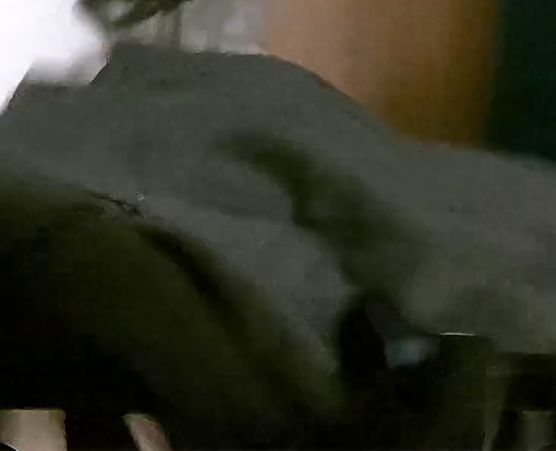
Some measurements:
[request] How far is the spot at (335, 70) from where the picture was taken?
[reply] 0.484 m
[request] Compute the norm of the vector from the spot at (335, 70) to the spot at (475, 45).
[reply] 0.156 m
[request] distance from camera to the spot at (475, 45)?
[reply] 0.354 m
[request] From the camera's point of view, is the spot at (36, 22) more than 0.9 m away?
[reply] yes
